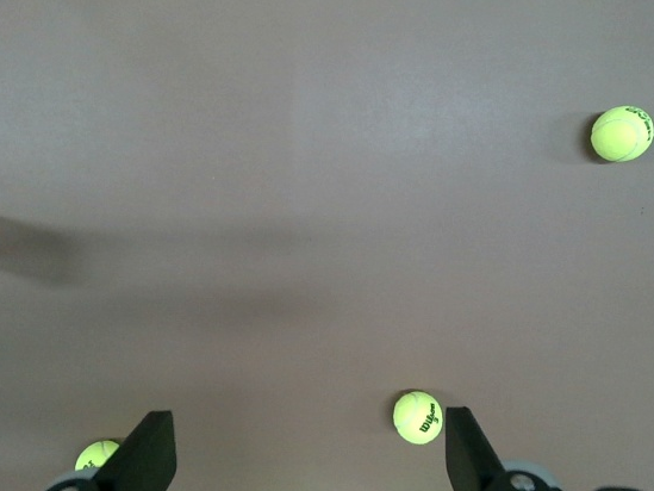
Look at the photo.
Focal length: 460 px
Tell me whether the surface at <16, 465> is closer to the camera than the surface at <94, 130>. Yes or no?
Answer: no
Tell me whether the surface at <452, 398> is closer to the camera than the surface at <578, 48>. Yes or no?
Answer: no
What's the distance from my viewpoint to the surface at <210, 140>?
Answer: about 61.6 cm
